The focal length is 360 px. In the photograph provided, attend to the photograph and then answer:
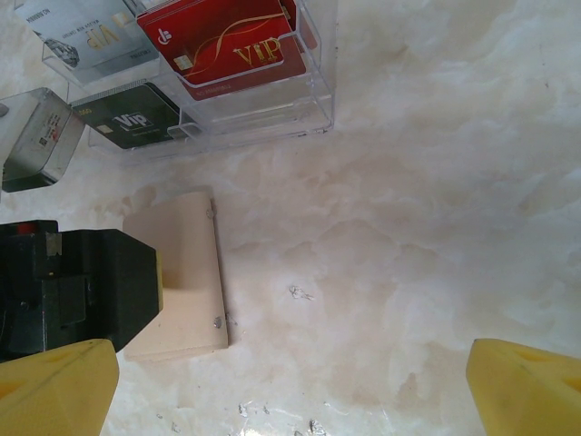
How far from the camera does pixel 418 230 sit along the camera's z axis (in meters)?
0.185

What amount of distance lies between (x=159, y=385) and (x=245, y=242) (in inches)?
4.58

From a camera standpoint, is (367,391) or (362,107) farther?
(362,107)

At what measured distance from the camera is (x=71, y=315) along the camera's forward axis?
0.466 ft

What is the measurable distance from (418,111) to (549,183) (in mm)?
74

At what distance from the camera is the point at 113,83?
271mm

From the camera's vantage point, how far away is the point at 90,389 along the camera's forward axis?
8.3 centimetres

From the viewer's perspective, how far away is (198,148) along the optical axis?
0.270 metres

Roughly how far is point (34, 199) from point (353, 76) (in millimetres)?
343

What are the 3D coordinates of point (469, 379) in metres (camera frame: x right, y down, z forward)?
(0.047, 0.042, 0.093)

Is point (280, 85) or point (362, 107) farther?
point (280, 85)

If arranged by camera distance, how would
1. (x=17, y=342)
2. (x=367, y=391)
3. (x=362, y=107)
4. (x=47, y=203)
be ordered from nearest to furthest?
1. (x=17, y=342)
2. (x=367, y=391)
3. (x=362, y=107)
4. (x=47, y=203)

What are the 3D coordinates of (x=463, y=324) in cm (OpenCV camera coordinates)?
(8.2, 4.9, 16.8)

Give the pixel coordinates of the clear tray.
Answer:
(273, 104)

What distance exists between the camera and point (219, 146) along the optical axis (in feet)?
0.855

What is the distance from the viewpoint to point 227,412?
0.215 meters

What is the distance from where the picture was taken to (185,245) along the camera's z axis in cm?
23.5

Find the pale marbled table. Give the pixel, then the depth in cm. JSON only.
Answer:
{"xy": [408, 228], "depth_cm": 18.8}

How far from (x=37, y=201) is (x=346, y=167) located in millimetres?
327
